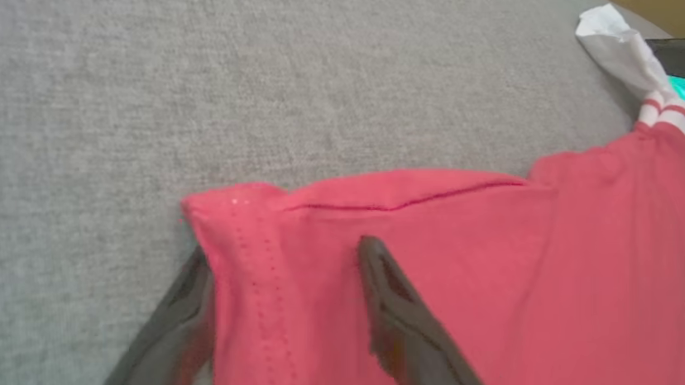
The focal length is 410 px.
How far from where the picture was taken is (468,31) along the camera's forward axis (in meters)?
0.197

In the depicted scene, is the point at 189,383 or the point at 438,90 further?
the point at 438,90

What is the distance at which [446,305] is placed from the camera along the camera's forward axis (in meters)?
0.119

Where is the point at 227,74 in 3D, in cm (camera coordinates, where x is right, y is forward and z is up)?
(-3.3, 11.4, 3.4)

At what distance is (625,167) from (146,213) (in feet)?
0.682

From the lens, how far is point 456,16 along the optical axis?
0.199 metres

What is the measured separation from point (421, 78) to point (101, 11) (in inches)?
4.34

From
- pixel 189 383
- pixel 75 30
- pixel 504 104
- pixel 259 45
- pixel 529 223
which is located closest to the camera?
pixel 189 383

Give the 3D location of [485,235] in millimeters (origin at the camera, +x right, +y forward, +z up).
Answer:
(46, 138, -14)

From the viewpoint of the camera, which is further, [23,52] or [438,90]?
[438,90]

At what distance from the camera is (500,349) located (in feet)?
0.398

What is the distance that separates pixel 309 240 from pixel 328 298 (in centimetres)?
1.6

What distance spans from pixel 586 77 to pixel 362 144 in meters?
0.180

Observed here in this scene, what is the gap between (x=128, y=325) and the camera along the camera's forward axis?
0.076 metres

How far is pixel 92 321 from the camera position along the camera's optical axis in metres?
0.073

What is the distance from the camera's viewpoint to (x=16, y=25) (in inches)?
3.48

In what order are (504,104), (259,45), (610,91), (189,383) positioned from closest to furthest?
1. (189,383)
2. (259,45)
3. (504,104)
4. (610,91)

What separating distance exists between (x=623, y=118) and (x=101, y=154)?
268 millimetres

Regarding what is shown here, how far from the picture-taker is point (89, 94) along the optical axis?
0.091 metres

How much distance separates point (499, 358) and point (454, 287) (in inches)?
0.92

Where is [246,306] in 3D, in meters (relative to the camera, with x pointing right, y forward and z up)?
(-0.021, 0.087, -0.025)

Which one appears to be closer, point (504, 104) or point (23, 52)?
point (23, 52)

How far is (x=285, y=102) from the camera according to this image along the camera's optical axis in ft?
0.397
